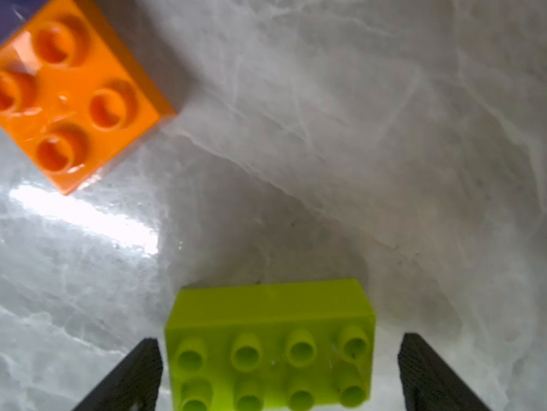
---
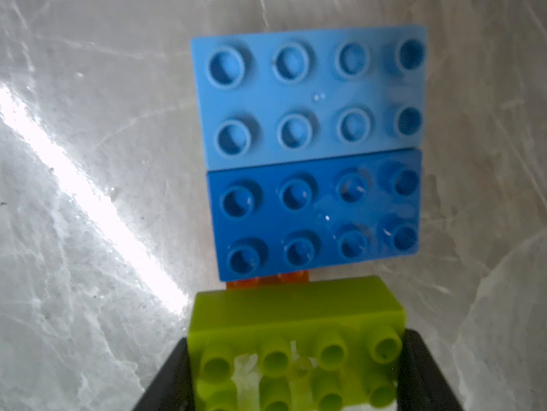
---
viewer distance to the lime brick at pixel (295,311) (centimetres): 8.9
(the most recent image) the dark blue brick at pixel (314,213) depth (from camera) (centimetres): 8.7
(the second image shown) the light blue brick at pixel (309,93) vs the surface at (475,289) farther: surface at (475,289)
